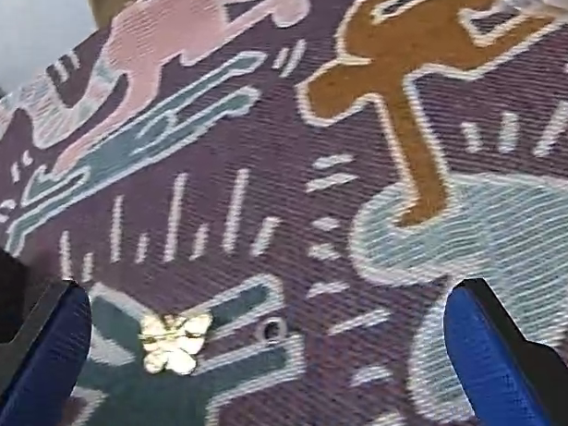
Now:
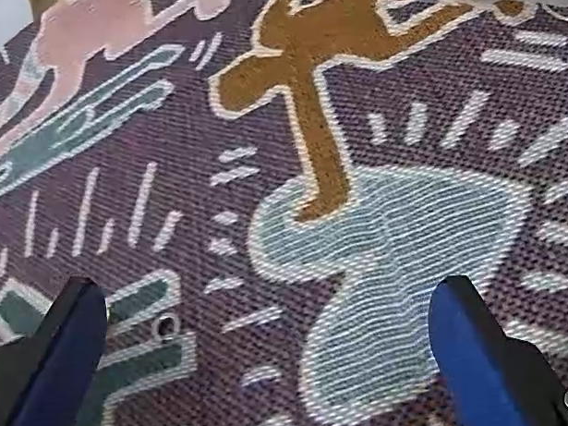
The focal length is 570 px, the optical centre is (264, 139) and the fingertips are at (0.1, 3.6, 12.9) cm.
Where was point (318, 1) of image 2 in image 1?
[401, 10]
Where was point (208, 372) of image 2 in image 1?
[316, 374]
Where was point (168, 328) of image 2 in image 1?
[273, 332]
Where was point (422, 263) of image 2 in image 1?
[523, 266]
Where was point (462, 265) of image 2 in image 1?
[560, 268]
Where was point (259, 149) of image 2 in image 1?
[354, 156]
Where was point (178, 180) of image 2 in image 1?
[273, 186]
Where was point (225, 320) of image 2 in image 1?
[332, 323]
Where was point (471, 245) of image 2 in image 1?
[567, 249]
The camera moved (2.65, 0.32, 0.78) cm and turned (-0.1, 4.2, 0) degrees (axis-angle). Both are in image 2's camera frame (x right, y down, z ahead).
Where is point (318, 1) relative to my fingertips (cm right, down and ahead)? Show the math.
In image 1: (401, 10)
Lens distortion: too large to triangulate
Depth ≈ 33.6 cm
Right of the camera ≈ 3.3 cm
Down from the camera ≈ -8.4 cm
Offset = (right, down, depth) - fingertips = (3.3, -8.4, 33.6) - (0.1, 3.6, 12.9) = (3.2, -12.0, 20.7) cm
If I closed now, would that point be between the fingertips? no
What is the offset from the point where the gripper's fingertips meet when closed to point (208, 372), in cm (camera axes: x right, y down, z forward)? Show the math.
In image 1: (316, 374)
Lens distortion: too large to triangulate
Depth ≈ 20.4 cm
Right of the camera ≈ -2.1 cm
Down from the camera ≈ 8.9 cm
Offset = (right, down, depth) - fingertips = (-2.1, 8.9, 20.4) - (0.1, 3.6, 12.9) = (-2.2, 5.3, 7.5) cm
If I closed now, would that point be between the fingertips? no
